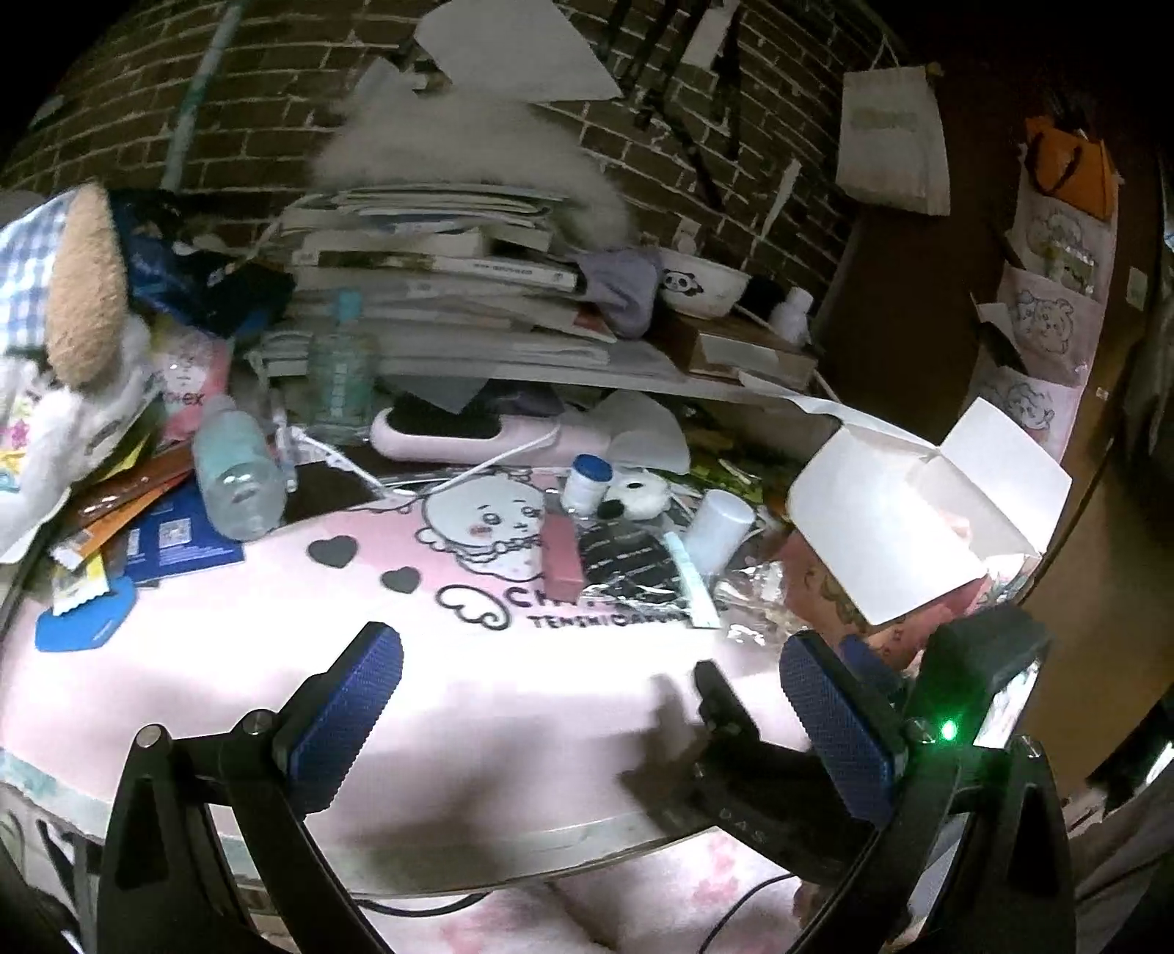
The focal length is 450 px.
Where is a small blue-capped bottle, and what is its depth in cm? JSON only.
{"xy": [344, 356], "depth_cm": 26.6}
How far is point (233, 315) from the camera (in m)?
0.198
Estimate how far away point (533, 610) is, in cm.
23.7
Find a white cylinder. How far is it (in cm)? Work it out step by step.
Position in the image: (723, 521)
Opposite edges: (693, 519), (737, 548)
Size in pixels = sqrt((737 - 693)**2 + (548 - 519)**2) = 53 px
Physical size ~ 3.7 cm
Distance = focal length * physical size / size in pixels = 450 * 3.7 / 53 = 31.4 cm
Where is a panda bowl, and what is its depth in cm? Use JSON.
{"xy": [698, 286], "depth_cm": 40.3}
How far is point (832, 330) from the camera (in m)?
0.753
